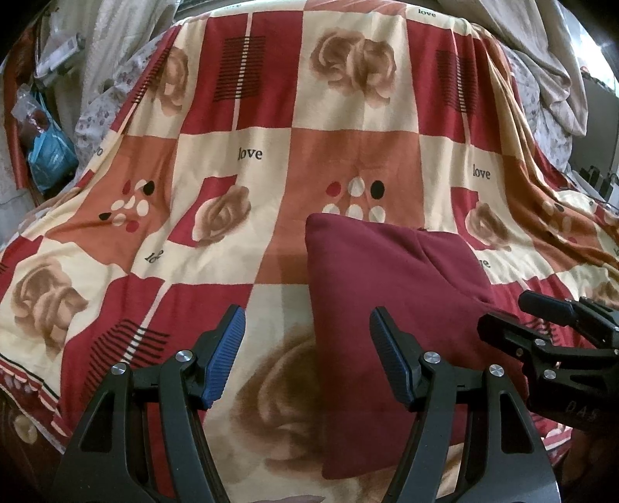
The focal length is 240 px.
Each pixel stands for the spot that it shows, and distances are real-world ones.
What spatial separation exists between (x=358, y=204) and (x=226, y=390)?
1.107ft

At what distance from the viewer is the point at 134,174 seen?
0.402 m

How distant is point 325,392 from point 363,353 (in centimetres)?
3.7

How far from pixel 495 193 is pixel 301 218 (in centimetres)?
42.8

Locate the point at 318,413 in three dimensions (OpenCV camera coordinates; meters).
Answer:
(0.010, 0.128, 0.161)

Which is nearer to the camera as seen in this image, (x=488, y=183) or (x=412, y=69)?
(x=412, y=69)

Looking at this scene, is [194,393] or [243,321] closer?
[194,393]

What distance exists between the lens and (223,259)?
32.1cm

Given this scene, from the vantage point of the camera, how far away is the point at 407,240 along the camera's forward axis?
241 mm

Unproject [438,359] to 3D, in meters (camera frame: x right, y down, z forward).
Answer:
(0.047, 0.038, 0.071)

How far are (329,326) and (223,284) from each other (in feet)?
0.532

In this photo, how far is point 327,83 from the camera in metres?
0.367

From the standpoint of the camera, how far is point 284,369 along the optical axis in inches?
7.57

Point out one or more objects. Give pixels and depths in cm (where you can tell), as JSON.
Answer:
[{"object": "dark red garment", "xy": [387, 271], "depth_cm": 20.8}, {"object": "blue plastic bag", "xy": [50, 151]}]

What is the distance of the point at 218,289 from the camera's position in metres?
0.272

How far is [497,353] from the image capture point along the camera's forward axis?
12.8cm

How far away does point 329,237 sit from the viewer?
0.800 feet

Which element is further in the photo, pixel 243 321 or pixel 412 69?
pixel 412 69
